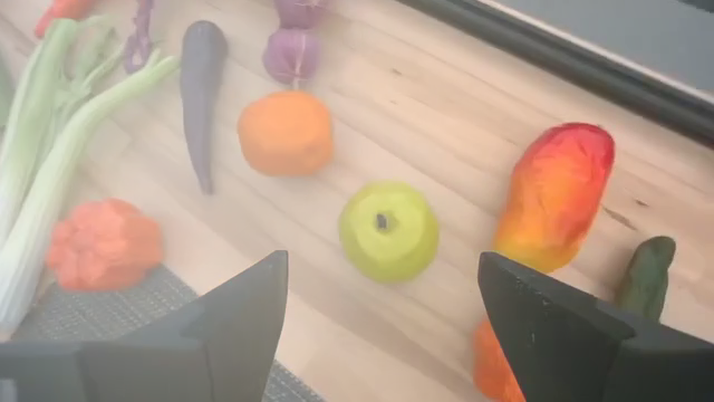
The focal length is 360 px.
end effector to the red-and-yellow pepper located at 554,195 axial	12.6 cm
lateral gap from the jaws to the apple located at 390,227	1.3 cm right
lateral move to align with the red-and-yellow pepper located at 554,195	12.1 cm right
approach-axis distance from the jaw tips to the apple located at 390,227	12.0 cm
